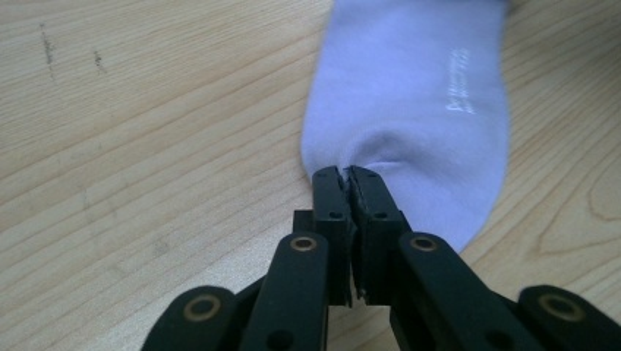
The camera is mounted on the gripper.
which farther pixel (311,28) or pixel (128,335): pixel (311,28)
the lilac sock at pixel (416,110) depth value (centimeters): 11.6
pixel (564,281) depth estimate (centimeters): 10.8
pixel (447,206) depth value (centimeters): 9.9
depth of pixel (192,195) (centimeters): 12.3
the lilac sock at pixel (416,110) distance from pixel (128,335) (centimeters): 12.5
